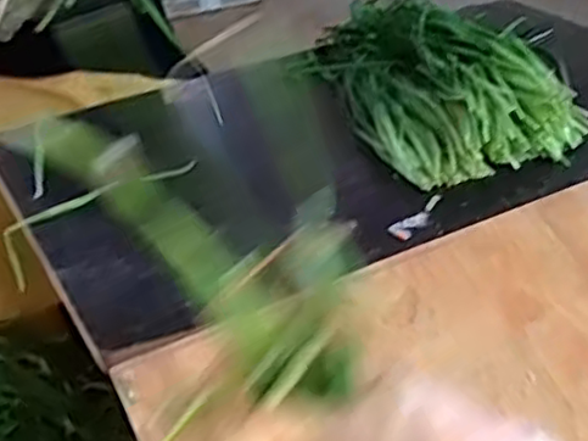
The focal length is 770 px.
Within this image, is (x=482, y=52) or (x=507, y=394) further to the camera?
(x=482, y=52)

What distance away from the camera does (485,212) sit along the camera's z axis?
816 mm

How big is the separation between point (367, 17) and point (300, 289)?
983 millimetres

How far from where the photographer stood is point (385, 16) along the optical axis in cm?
113.4

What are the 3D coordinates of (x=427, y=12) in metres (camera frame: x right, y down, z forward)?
(0.174, -0.267, 0.996)

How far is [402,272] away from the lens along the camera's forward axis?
2.333ft

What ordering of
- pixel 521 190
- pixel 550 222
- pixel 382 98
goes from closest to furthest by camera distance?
pixel 550 222 → pixel 521 190 → pixel 382 98

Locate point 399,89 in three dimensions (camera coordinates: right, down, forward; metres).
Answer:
(0.134, -0.164, 0.970)

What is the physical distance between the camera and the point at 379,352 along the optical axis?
627mm

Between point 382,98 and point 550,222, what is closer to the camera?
point 550,222

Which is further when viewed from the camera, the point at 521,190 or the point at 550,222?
the point at 521,190

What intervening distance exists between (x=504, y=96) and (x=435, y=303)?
0.30m

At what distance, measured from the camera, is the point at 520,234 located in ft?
2.44

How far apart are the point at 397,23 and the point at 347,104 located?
0.17 meters

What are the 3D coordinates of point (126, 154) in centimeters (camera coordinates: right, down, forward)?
(-20.2, -8.0, 97.3)

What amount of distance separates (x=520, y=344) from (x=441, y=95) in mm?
372

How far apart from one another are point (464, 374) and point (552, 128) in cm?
39.1

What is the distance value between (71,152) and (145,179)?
0.10m

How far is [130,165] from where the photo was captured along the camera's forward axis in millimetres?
968

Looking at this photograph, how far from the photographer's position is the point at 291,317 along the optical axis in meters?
0.22

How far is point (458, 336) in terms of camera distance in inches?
25.41

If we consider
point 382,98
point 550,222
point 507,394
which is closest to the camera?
point 507,394

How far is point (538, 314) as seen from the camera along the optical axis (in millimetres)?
652
